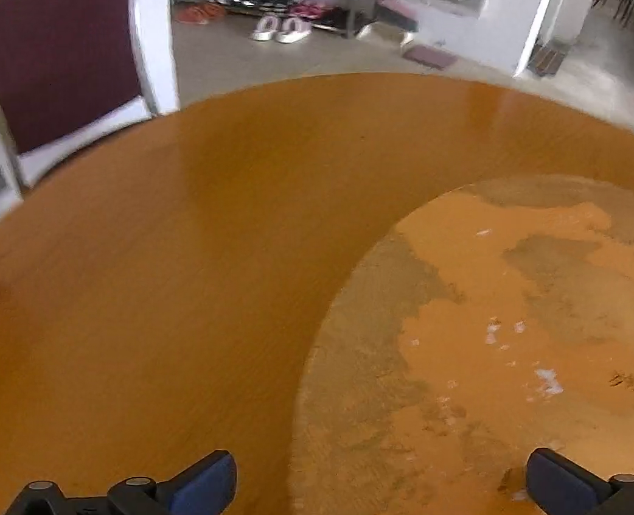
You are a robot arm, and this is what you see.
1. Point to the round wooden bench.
135,257
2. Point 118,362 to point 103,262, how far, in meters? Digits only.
0.079
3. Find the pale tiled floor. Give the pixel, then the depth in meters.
282,59, 2.208 meters
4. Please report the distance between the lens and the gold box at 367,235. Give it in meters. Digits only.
not in this picture
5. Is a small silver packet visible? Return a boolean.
false
